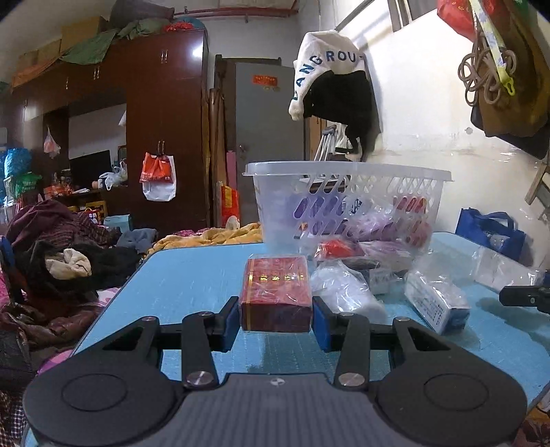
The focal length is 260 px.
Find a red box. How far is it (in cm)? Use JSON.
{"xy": [275, 295], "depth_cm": 15.3}
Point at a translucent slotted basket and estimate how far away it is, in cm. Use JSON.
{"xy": [306, 202], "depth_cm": 27.4}
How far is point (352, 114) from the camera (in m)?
1.240
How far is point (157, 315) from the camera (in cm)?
22.1
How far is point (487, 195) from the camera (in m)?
0.631
